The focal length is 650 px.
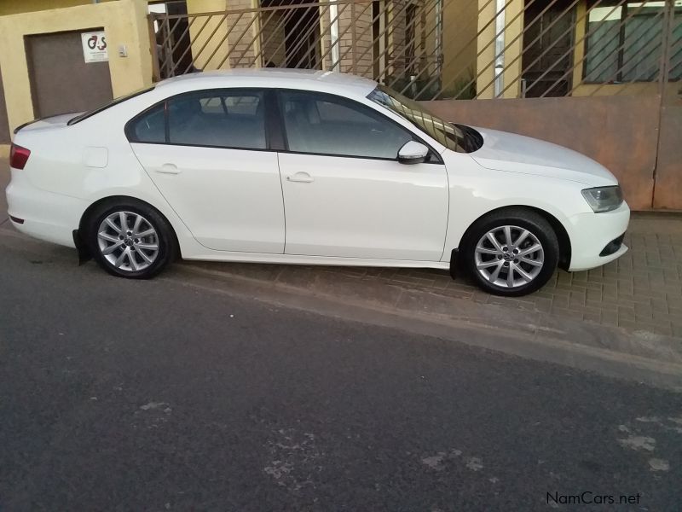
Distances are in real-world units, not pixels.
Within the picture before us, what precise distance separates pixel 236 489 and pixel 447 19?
11690 mm

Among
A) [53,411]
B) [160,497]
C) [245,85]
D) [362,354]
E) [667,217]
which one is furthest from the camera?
[667,217]

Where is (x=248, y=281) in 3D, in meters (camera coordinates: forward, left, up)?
(5.58, 0.79, -0.22)

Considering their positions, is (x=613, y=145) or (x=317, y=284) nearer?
(x=317, y=284)

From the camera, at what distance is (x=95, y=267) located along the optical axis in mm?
5832

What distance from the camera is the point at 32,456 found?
10.4 feet

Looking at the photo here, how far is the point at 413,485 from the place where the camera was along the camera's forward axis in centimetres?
300

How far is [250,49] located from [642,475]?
9.99 meters

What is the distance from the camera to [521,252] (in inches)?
196

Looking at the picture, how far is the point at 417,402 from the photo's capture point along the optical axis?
3699mm

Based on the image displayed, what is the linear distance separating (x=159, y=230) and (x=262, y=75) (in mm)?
1526

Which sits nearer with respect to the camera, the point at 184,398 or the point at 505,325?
the point at 184,398

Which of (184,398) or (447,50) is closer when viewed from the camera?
(184,398)

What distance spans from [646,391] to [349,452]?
188 cm

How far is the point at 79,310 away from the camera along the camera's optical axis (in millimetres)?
4922

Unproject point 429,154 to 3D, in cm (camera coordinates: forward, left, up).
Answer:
(491, -67, 77)

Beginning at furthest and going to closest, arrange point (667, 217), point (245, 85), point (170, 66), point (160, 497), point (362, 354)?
point (170, 66) > point (667, 217) > point (245, 85) > point (362, 354) > point (160, 497)

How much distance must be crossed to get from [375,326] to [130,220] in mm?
2233

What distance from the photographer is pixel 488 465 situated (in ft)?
10.3

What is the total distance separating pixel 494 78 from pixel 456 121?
632 millimetres

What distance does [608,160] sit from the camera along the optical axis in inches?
280

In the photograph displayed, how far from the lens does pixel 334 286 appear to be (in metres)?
5.44

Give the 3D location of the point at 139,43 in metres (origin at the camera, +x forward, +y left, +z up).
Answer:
(8.94, 2.77, 2.92)
